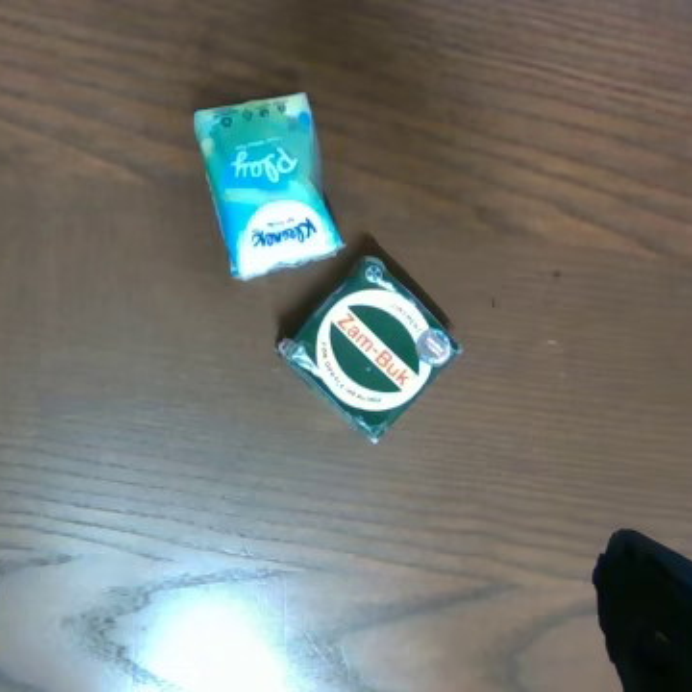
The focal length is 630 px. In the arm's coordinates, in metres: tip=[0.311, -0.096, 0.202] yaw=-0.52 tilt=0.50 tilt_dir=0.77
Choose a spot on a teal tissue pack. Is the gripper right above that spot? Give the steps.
Teal tissue pack: pixel (258, 133)
Where the gripper would land: (225, 425)
Offset right in the image ≈ 0.011 m
Offset up in the image ≈ 0.131 m
Image right, in the arm's axes = (cos(yaw), sin(yaw)) = (cos(-0.52), sin(-0.52)) = (0.868, -0.497)
Image up, in the arm's axes = (-sin(yaw), cos(yaw)) = (0.497, 0.868)
Move = offset right * image right + offset up * image up = 0.011 * (0.868, -0.497) + 0.131 * (0.497, 0.868) = (0.075, 0.108) m
Goal = tip + move = (0.311, -0.096) + (0.075, 0.108) = (0.386, 0.012) m
Distance to move = sqrt(0.075^2 + 0.108^2) = 0.131 m
Lined up (within 0.02 m)? 0.131 >= 0.02, so no
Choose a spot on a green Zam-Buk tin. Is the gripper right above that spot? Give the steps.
Green Zam-Buk tin: pixel (370, 352)
Where the gripper would land: (225, 425)
Offset right in the image ≈ 0.065 m
Offset up in the image ≈ 0.035 m
Image right, in the arm's axes = (cos(yaw), sin(yaw)) = (cos(-0.52), sin(-0.52)) = (0.868, -0.497)
Image up, in the arm's axes = (-sin(yaw), cos(yaw)) = (0.497, 0.868)
Move = offset right * image right + offset up * image up = 0.065 * (0.868, -0.497) + 0.035 * (0.497, 0.868) = (0.074, -0.002) m
Goal = tip + move = (0.311, -0.096) + (0.074, -0.002) = (0.385, -0.098) m
Distance to move = sqrt(0.074^2 + (-0.002)^2) = 0.074 m
Lined up (within 0.02 m)? 0.074 >= 0.02, so no
